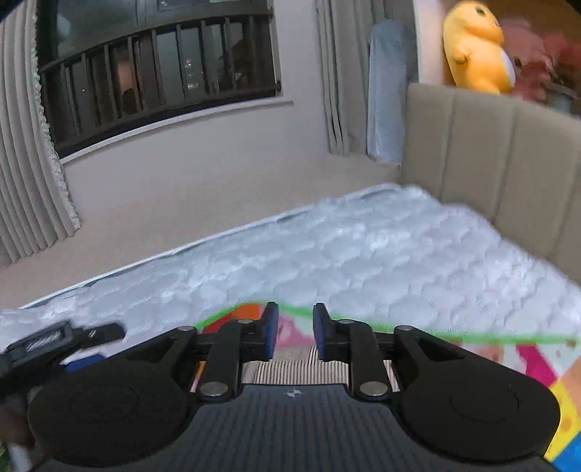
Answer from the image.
Q1. what is distance of the spot at pixel <313, 57> to the camera
A1. about 119.5 centimetres

Q2. How far off is the spot at pixel <275, 195> from whoever took this picture?
A2. about 108.8 centimetres

Q3. So which is further, the spot at pixel <471, 309> or the spot at pixel <116, 90>?
A3. the spot at pixel <116, 90>

Q4. how far away is the spot at pixel <210, 42> from the camera in this shot
A4. about 104.9 centimetres

Q5. Depth of the spot at pixel <335, 180> from the viewer?
A5. about 115.7 centimetres

Q6. how far apart the spot at pixel <313, 57> and the spot at pixel <275, 195>
A6. about 82.7 centimetres

Q7. Find the distance between the spot at pixel <272, 286> and the camera.
A7. about 45.1 centimetres

